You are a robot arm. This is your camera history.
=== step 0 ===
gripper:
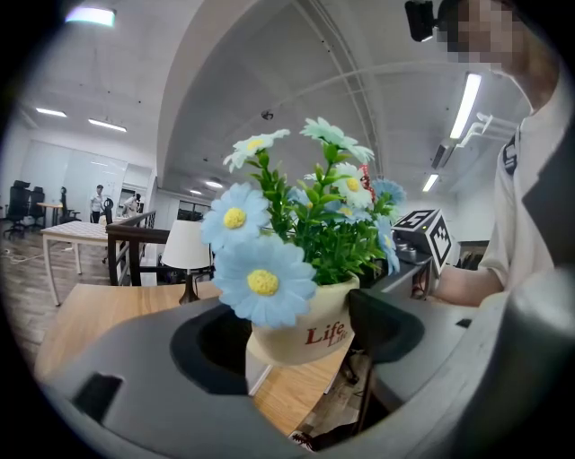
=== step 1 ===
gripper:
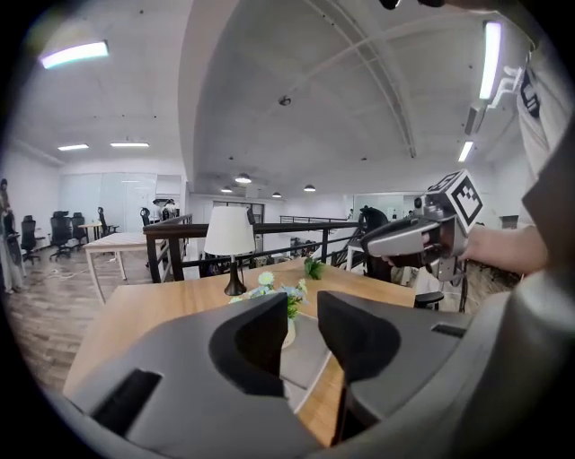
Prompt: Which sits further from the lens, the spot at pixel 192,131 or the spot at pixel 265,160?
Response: The spot at pixel 265,160.

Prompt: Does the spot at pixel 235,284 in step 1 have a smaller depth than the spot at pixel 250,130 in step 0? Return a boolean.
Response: True

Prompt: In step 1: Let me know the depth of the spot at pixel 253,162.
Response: 15.7 feet.

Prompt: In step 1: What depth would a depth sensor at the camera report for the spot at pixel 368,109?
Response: 6.9 feet.

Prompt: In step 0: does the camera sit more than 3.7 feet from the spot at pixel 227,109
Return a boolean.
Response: True

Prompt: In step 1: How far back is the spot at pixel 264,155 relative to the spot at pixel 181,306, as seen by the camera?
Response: 13.0 feet.

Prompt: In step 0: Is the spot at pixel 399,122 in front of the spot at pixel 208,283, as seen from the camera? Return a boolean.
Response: False

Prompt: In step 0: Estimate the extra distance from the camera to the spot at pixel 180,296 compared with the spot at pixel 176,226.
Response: 0.2 feet.

